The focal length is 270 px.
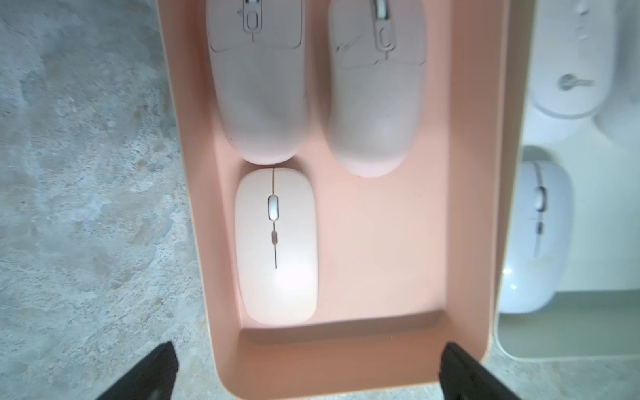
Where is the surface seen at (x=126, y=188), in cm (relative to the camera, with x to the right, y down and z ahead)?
(-14.4, -0.8, 19.1)

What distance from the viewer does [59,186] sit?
187mm

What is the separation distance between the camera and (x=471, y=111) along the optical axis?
0.18 metres

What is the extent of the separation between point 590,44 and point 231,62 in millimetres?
215

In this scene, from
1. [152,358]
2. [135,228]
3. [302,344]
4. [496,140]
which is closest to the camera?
[152,358]

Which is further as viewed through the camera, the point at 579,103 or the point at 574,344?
the point at 574,344

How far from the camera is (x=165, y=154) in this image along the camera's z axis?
7.44 inches

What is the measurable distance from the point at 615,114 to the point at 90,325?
1.375 ft

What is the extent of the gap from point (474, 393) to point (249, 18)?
0.615 feet

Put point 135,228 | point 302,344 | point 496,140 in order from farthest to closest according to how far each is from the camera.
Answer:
point 302,344, point 135,228, point 496,140

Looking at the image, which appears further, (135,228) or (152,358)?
(135,228)

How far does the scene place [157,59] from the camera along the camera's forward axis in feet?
0.58

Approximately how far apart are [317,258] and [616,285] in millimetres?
252

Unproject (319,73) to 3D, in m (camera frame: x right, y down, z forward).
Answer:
(-0.001, -0.082, 0.186)

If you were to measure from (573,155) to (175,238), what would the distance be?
12.09 inches

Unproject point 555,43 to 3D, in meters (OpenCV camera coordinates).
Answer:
(0.144, -0.090, 0.172)

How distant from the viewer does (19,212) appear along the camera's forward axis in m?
0.19

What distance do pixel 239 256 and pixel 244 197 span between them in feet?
0.13

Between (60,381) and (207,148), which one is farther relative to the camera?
(60,381)

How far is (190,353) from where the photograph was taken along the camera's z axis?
0.715ft

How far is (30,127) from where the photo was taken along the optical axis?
179 millimetres

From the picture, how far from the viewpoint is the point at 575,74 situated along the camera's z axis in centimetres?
17.2

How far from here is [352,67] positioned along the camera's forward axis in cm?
15.9
